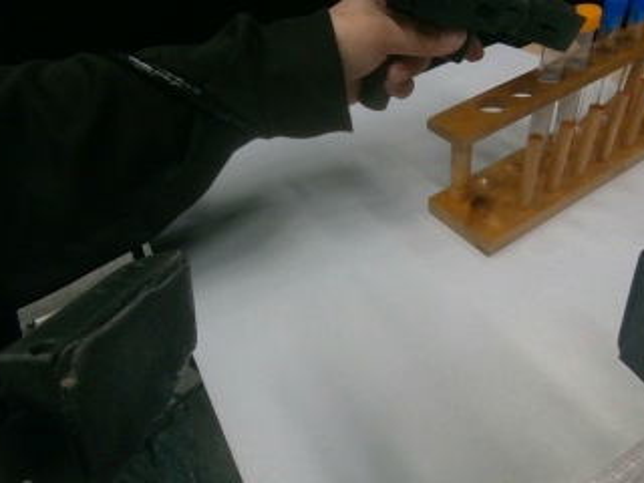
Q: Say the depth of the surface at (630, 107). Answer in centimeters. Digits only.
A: 32.4
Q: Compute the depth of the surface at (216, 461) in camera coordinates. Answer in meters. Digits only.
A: 0.261
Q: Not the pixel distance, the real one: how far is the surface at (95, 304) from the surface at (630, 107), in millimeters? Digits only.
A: 395
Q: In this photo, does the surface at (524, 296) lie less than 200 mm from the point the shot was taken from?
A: No.
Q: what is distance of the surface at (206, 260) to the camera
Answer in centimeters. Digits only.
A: 35.8
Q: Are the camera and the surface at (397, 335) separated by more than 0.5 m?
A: No.
